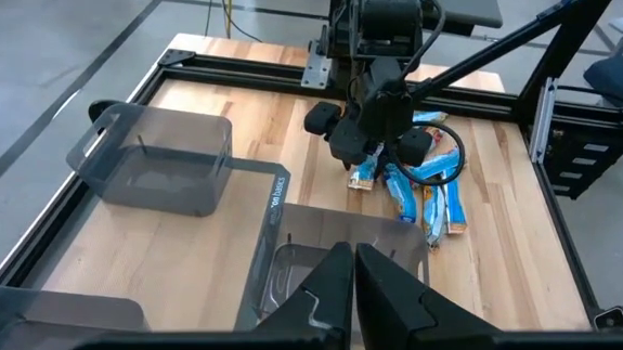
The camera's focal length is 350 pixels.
Could you estimate how far the trays at column 157, row 160 is from the camera in centimeters?
~57.1 cm
Is the width of the trays at column 157, row 160 above 9 cm? Return a boolean.
true
